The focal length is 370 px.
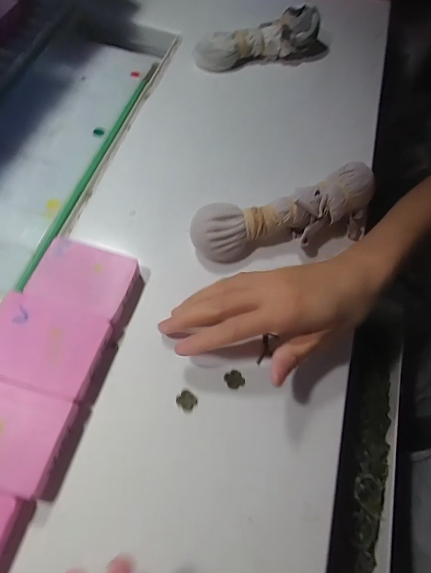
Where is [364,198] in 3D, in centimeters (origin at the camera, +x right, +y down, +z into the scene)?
(13.1, -7.7, 31.9)

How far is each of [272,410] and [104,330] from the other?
0.448ft

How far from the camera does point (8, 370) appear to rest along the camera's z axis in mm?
245

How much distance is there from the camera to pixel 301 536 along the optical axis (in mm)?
238

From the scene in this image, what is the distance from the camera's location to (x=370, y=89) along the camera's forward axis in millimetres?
537

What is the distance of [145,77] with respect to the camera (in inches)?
15.86

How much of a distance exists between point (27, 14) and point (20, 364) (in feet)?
1.359

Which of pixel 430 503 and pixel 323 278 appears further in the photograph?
pixel 430 503

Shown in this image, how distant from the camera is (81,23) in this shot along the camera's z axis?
44.5 centimetres

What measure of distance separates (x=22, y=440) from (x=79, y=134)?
10.91 inches

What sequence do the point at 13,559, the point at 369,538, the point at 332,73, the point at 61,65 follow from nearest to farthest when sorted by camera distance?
the point at 13,559 < the point at 369,538 < the point at 61,65 < the point at 332,73

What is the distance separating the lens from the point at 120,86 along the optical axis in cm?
39.7

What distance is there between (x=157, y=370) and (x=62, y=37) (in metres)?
0.401

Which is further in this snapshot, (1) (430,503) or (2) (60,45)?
(2) (60,45)

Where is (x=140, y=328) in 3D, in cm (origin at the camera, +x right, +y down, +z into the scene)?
(-5.8, 3.3, 28.9)

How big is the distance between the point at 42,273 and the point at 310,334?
0.202 m

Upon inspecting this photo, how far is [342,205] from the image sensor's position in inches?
12.27

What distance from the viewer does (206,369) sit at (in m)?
0.279

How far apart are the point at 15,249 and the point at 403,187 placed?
720 millimetres

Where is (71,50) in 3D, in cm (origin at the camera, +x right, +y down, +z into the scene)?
(-15.9, -26.2, 41.3)

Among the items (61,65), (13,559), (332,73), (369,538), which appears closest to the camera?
(13,559)

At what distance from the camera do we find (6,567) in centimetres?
21.7

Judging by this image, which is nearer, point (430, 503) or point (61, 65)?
point (430, 503)
